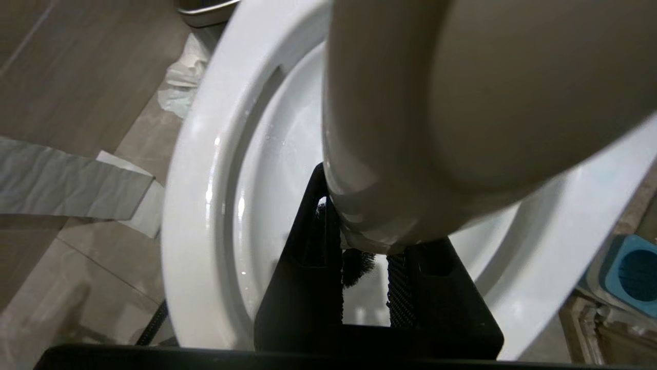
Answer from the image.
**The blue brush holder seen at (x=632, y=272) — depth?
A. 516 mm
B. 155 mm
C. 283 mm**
A

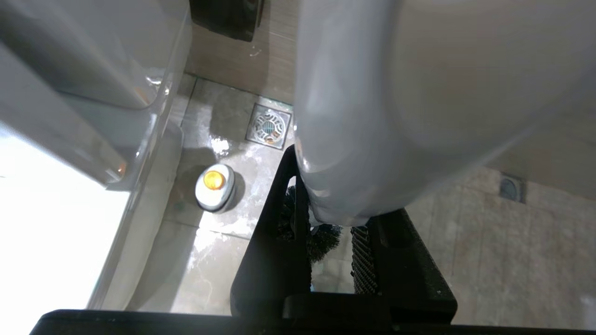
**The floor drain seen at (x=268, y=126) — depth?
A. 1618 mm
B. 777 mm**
B

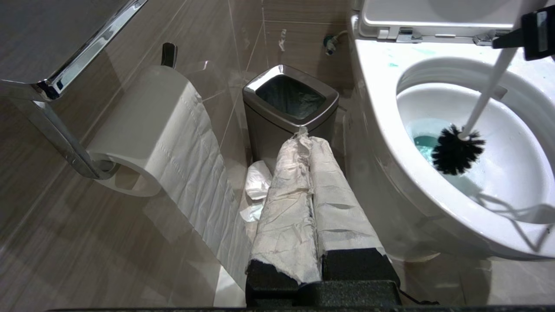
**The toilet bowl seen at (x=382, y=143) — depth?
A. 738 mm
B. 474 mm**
B

